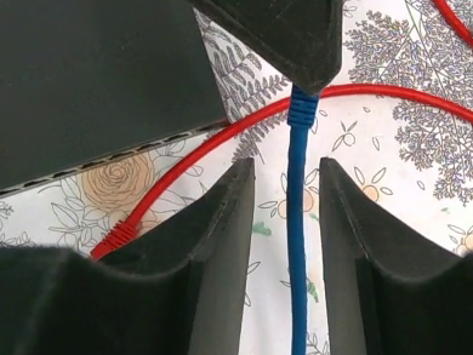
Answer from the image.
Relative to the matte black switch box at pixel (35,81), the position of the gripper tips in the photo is lower.
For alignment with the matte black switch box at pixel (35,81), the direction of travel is left.
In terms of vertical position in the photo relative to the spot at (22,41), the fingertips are further down.
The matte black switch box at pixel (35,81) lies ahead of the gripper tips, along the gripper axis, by 78 millimetres.
